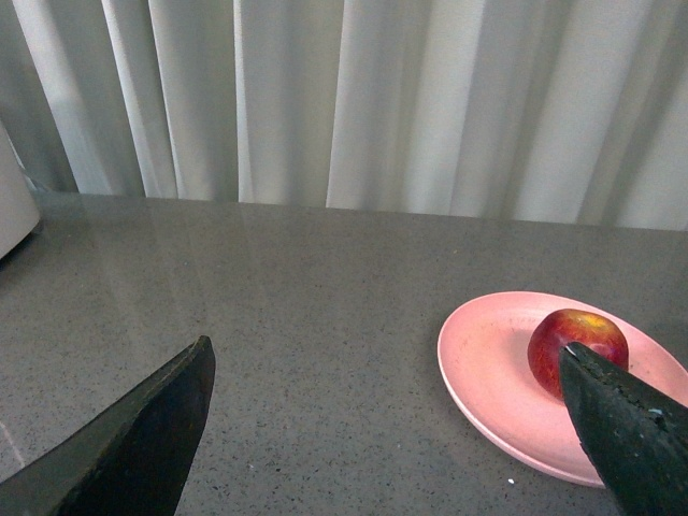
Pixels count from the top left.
Please determine how far apart the pale pleated curtain at pixel (376, 97) and the spot at (46, 368) are. No need to be exact. roughly 53 centimeters
What is the depth value of the pale pleated curtain at pixel (376, 97)? No need to be exact. 63 centimeters from the camera.
Which of the spot at (553, 73) and the spot at (46, 368) is at the front, depth-wise? That would be the spot at (46, 368).
